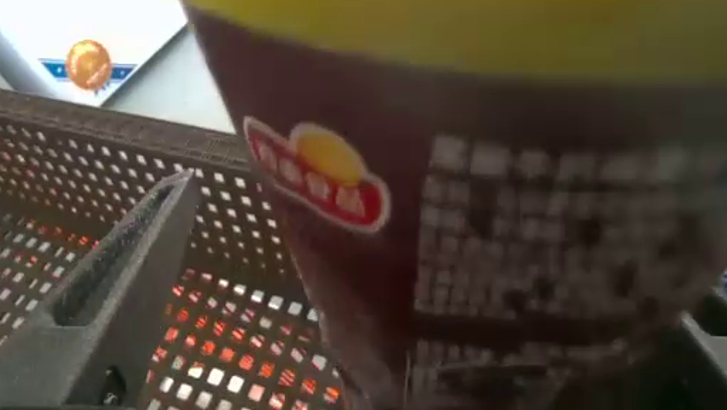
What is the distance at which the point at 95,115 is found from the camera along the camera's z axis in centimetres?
22.4

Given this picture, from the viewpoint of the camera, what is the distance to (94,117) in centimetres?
22.3

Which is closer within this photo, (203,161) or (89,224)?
(203,161)

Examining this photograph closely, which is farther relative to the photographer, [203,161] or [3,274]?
[3,274]

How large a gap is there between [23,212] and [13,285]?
0.158 feet

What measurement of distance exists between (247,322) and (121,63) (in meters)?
1.352

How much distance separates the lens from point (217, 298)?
240mm

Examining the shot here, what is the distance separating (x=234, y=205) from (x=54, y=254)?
13.4 centimetres

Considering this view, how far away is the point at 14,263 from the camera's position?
0.257m

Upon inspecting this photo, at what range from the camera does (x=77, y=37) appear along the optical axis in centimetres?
119.6

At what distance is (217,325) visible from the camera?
231 mm

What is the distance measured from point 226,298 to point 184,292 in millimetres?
24

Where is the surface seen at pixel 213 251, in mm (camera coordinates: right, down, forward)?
(-76, 24, 236)

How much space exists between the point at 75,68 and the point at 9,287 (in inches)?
46.76

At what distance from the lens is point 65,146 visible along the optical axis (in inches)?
8.82

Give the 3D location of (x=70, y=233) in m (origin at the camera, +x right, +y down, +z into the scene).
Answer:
(-0.172, 0.017, 0.266)

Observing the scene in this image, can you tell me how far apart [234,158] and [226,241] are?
4.9cm

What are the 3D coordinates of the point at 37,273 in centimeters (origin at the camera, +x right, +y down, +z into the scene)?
(-18.3, 3.8, 25.3)

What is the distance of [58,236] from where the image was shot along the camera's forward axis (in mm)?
267

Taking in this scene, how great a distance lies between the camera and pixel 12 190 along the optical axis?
0.264 m
